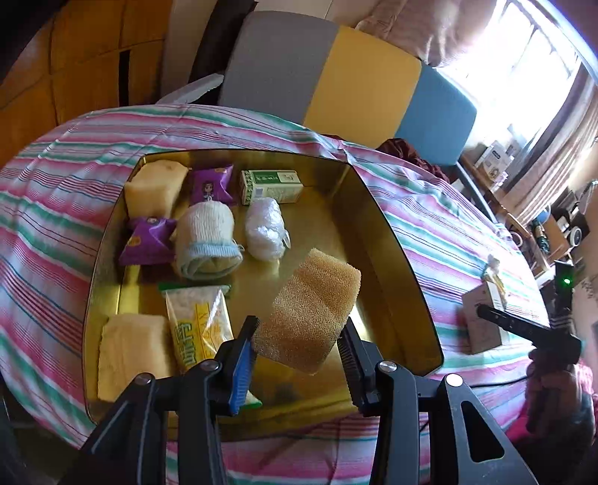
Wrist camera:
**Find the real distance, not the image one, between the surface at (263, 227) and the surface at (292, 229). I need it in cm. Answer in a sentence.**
From the surface at (263, 227) to the surface at (292, 229) it is 6.0cm.

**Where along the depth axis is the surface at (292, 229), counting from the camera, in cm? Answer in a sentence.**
From the lens, the surface at (292, 229) is about 26.1cm away.

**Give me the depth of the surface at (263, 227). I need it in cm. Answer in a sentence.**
From the lens, the surface at (263, 227) is about 20.7cm away.

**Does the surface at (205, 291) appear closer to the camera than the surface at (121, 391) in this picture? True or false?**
False

